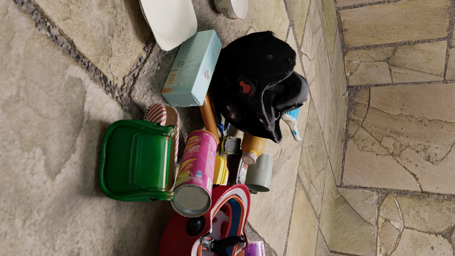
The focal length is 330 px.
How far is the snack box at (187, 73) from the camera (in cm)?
69.2
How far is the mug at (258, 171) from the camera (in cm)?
104.1
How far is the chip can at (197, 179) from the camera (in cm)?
63.9
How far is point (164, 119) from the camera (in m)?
0.547
